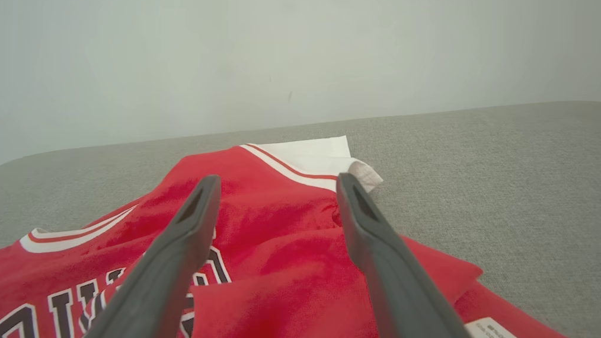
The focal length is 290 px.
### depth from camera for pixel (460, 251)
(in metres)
0.190 metres.

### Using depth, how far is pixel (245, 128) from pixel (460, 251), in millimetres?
486 millimetres.

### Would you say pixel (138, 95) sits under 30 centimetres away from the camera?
No.

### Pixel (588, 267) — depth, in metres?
0.171 metres.

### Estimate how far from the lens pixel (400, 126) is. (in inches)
14.4 inches.

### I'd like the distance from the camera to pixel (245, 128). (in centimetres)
60.2 centimetres.

